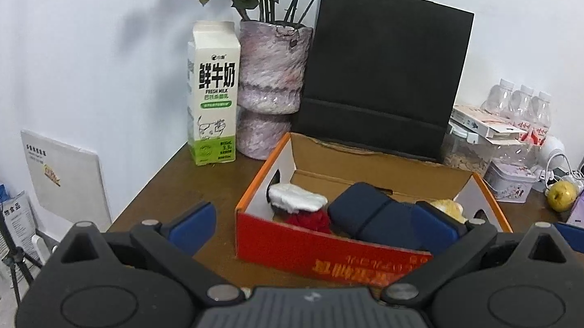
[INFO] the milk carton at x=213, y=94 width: 3.1 in.
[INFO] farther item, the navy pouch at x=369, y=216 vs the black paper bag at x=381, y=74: The black paper bag.
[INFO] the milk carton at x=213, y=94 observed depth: 17.8 in.
